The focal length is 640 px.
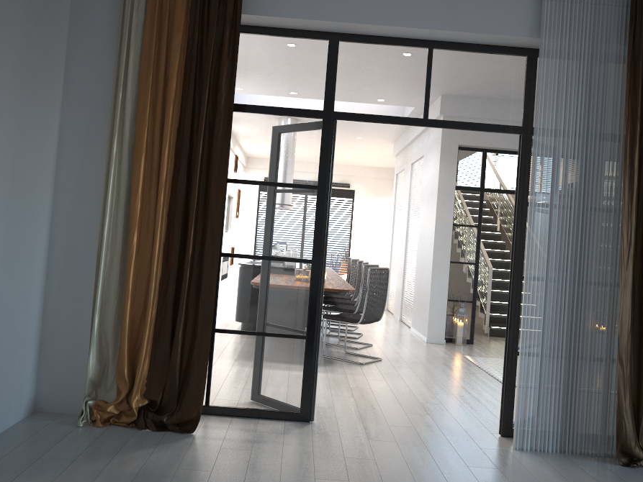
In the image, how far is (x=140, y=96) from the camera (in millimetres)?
4074

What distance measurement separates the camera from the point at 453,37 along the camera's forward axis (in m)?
4.35

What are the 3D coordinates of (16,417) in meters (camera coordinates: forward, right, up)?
(3.87, -1.85, -1.07)

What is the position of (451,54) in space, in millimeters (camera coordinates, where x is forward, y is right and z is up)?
(4446, 911, 1306)

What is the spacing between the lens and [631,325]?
4067mm

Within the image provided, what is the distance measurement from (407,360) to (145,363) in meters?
3.80

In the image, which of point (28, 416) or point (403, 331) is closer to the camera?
point (28, 416)

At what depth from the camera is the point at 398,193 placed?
12.3 m

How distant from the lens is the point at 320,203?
4403mm

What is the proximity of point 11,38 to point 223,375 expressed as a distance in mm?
2465

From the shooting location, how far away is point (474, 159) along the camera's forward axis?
8.86 metres

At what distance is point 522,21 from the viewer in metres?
4.24

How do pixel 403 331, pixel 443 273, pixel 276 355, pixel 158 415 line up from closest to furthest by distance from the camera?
pixel 158 415 → pixel 276 355 → pixel 443 273 → pixel 403 331

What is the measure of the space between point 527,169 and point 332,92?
1.46 metres

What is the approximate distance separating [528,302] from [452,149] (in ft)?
15.6

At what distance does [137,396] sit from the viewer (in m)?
4.00

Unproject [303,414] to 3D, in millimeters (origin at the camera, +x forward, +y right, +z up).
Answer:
(4400, -124, -1188)

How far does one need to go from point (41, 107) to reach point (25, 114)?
22cm

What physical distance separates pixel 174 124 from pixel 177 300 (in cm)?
114

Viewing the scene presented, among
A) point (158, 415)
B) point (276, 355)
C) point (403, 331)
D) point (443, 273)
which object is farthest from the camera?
point (403, 331)

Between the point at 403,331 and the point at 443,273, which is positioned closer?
the point at 443,273

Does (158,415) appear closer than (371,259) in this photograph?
Yes

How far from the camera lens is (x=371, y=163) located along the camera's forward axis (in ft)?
53.6
